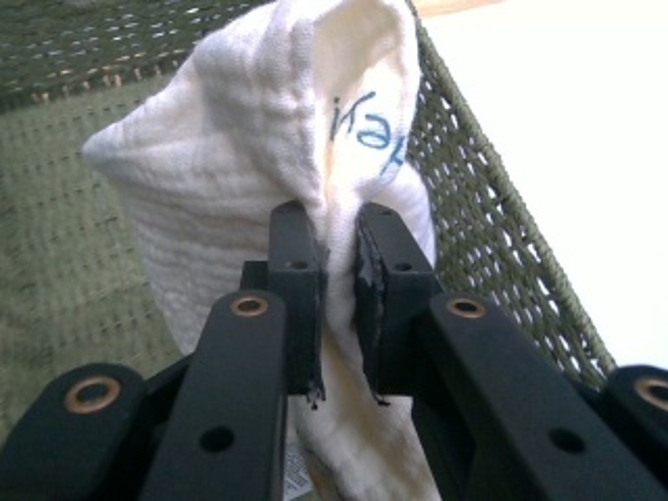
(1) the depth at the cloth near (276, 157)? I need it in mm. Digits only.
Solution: 108
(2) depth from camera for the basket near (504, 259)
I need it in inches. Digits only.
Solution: 9.5
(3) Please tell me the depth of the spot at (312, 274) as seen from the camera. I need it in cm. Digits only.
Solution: 8.3
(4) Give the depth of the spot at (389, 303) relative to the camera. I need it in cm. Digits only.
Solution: 8.5
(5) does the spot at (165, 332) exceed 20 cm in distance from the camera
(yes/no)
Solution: yes
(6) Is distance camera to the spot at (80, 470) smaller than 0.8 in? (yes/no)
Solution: no
